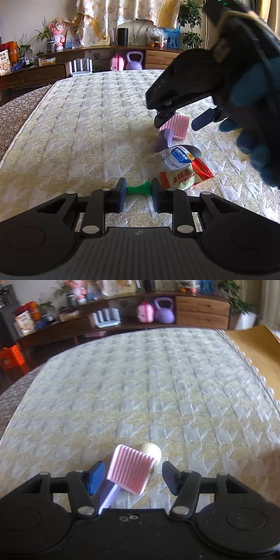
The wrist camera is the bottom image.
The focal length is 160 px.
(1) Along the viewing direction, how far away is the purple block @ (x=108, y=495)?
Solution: 13.0 cm.
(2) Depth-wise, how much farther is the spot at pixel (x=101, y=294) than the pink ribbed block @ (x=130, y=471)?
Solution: 113.7 cm, approximately.
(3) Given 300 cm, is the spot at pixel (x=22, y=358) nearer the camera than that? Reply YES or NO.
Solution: YES
